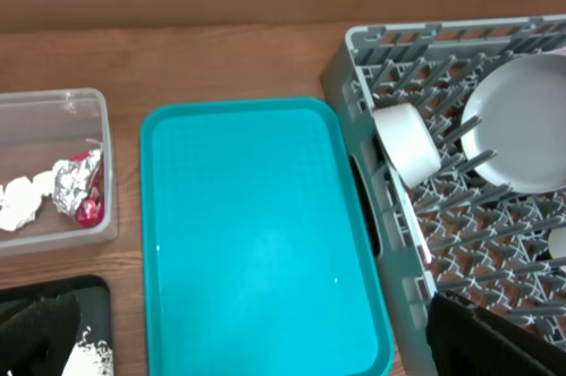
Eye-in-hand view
<question>If this photo were printed on thin paper and viewed from the printed side, on which side would the dishwasher rack seen at (417, 63) be: right or left? Return JSON.</question>
<answer>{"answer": "right"}</answer>
<question>If the camera had to face away from the white cup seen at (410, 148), which way would it rotate, right or left? Return JSON.</question>
<answer>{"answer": "left"}</answer>
